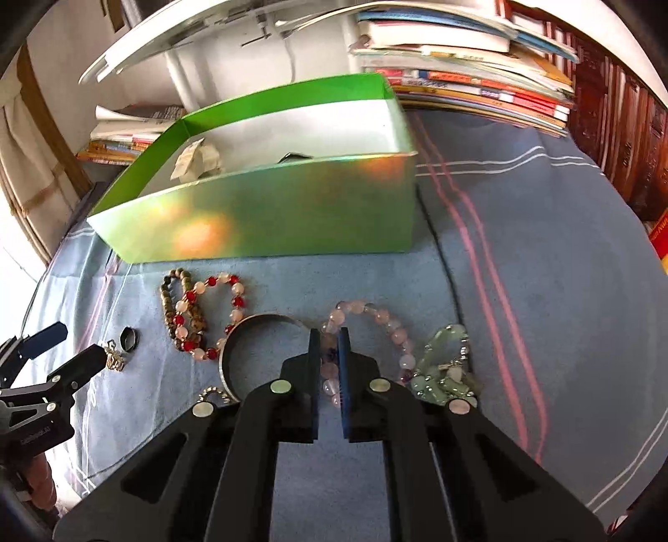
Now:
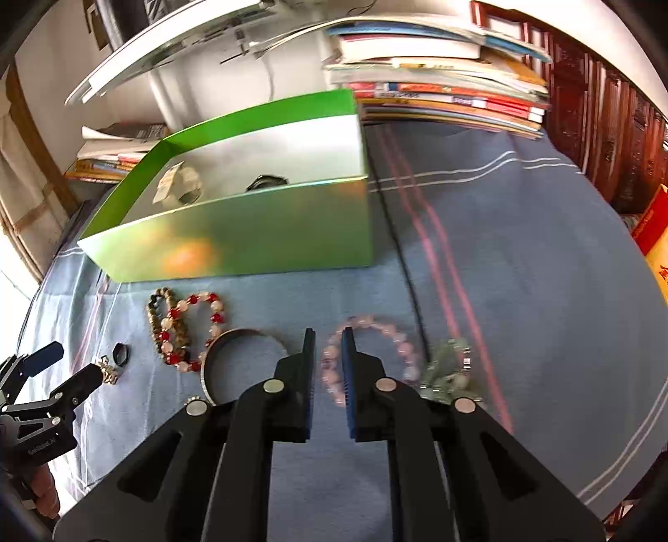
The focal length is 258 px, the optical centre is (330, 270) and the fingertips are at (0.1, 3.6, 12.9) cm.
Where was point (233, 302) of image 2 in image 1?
[256, 286]
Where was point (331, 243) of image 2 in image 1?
[369, 225]
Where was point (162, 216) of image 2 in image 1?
[181, 189]
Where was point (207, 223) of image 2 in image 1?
[230, 198]
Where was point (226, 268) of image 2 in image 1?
[249, 249]
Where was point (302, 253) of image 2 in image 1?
[336, 234]
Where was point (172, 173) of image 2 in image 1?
[191, 149]
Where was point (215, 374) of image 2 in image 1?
[234, 363]
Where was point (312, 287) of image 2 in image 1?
[343, 272]
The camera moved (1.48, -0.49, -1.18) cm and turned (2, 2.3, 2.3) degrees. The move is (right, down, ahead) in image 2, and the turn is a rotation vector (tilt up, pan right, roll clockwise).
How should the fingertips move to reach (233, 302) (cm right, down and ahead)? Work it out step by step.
Match in image 1: (256, 286)
Lens distortion: too large to triangulate
Depth by eye ≈ 17.9 cm
Right of the camera ≈ -7.1 cm
Down from the camera ≈ 2.3 cm
Offset = (right, down, depth) - fingertips = (-7.1, 2.3, 17.9) - (0.1, 3.6, 12.9) = (-7.2, -1.3, 5.0) cm
If I closed now, would that point be between the fingertips? no
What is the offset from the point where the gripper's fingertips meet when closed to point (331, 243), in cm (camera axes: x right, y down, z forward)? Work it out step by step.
Match in image 1: (369, 225)
Lens distortion: small
With the camera's turn undone = (369, 225) rotated by (-2, -2.3, -2.3) degrees = (357, 233)
Disparity in x = 357 - 331 = 26 px
Pixels from centre = 357 - 330 = 27 px
Depth = (focal length × move right - pixels from centre × move ahead) / disparity = (258 × 1.48 - 27 × (-1.18)) / 26 = (381.84 - (-31.86)) / 26 = 413.7 / 26 = 15.9 cm
Right of the camera = (x - centre x) × depth / focal length = (331 - 330) × 15.9 / 258 = 0.1 cm
Down from the camera = (y - centre y) × depth / focal length = (243 - 270) × 15.9 / 258 = -1.7 cm
Offset = (right, down, depth) - fingertips = (0.1, -1.7, 15.9) - (0.1, 3.6, 12.9) = (0.0, -5.3, 3.0) cm
If I closed now, would that point be between the fingertips? no
